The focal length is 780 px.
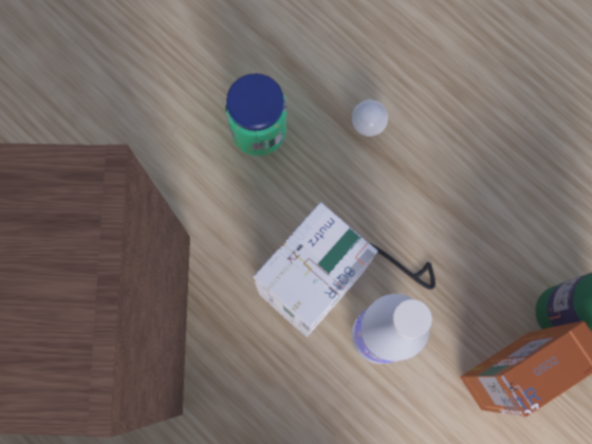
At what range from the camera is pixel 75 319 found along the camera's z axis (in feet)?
1.642

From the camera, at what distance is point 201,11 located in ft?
2.991

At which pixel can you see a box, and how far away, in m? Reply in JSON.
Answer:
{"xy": [313, 269], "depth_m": 0.694}

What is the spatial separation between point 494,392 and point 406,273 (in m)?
0.173

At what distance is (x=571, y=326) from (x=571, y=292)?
0.053 m

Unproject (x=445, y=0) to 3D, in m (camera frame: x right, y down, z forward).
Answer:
(0.175, -0.259, 0.917)

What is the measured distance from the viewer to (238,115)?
0.783 meters

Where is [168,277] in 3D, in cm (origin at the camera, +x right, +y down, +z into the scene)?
(-11.7, 5.1, 71.0)

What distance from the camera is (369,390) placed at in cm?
82.6

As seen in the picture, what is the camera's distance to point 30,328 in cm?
49.9

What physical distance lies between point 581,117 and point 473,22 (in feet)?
0.544

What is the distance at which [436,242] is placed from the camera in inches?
33.81

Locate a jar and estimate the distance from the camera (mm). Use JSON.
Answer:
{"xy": [256, 114], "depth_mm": 783}

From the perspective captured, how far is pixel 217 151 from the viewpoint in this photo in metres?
0.878

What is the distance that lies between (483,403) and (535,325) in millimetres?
112

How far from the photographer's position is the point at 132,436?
0.814 meters

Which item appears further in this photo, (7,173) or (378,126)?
(378,126)
